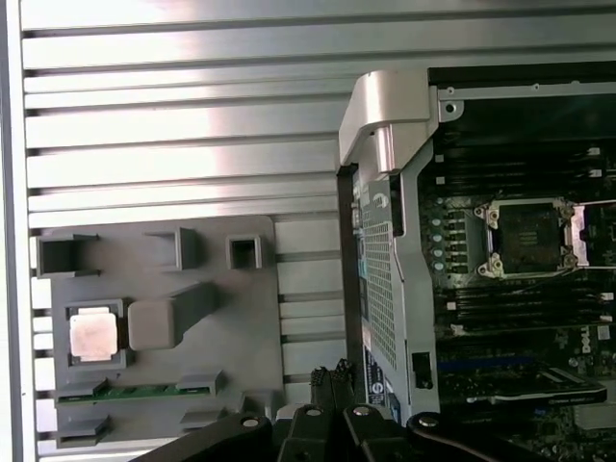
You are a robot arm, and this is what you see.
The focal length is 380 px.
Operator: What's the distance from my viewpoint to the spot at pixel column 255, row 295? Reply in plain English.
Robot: From where the picture was taken, the spot at pixel column 255, row 295 is about 0.371 m away.
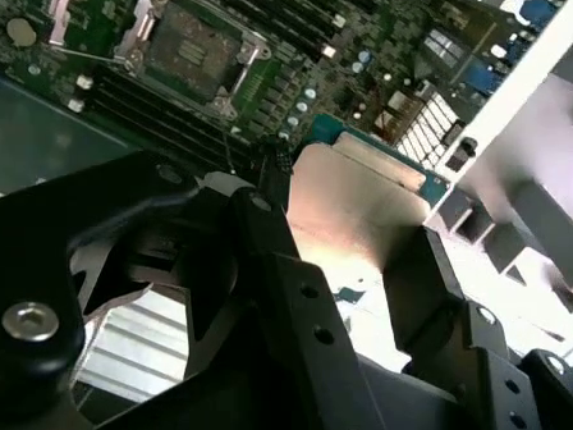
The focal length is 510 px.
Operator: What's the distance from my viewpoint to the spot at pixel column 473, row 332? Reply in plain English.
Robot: From where the picture was taken, the spot at pixel column 473, row 332 is about 0.108 m away.
